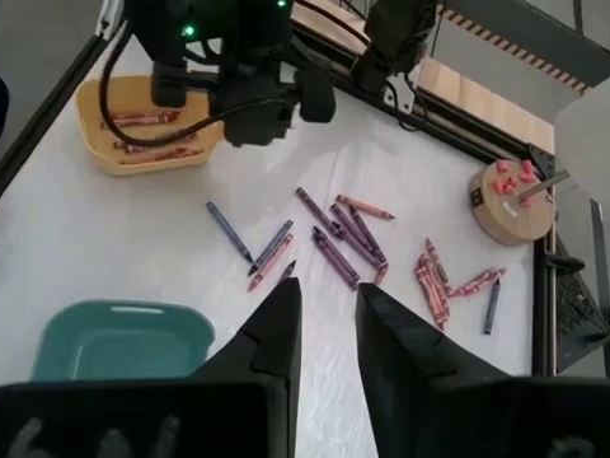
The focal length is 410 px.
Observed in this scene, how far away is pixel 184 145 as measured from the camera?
20.34 inches

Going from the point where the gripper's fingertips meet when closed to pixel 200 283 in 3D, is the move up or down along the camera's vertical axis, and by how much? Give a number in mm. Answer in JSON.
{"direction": "down", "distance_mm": 44}

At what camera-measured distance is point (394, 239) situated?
59.8 centimetres

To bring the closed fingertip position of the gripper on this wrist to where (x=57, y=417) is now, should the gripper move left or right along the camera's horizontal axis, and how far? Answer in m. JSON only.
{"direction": "left", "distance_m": 0.027}

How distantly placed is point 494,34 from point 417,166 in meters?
2.527

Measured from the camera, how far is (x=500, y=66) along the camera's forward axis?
2.568 m

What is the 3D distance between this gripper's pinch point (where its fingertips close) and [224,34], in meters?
0.305

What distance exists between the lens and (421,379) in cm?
6.8

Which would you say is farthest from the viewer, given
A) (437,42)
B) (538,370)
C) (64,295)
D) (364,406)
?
(437,42)

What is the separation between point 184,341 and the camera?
1.389 ft

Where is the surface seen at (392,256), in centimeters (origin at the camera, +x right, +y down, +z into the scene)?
(12.2, 3.9, 58.5)

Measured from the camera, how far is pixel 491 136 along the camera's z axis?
0.734 m

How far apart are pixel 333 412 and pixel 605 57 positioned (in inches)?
131.43

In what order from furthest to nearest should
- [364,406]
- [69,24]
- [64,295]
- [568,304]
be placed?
[69,24], [568,304], [364,406], [64,295]

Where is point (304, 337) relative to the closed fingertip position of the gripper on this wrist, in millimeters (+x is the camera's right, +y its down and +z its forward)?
(-7, 117, 402)

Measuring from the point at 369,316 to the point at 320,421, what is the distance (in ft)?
1.429

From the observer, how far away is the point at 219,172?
53.4 centimetres

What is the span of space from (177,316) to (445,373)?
372 mm

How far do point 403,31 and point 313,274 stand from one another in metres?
0.346

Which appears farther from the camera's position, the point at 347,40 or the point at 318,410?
the point at 347,40

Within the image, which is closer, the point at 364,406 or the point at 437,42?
the point at 364,406

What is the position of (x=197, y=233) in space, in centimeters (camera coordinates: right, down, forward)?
(-13.1, 0.6, 49.4)

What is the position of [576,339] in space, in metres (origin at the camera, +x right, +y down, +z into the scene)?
(0.668, 0.272, 1.032)

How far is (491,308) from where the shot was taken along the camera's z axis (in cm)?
61.8

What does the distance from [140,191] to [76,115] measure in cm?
12.4

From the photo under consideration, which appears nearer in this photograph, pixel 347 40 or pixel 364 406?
pixel 364 406

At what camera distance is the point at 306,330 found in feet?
1.688
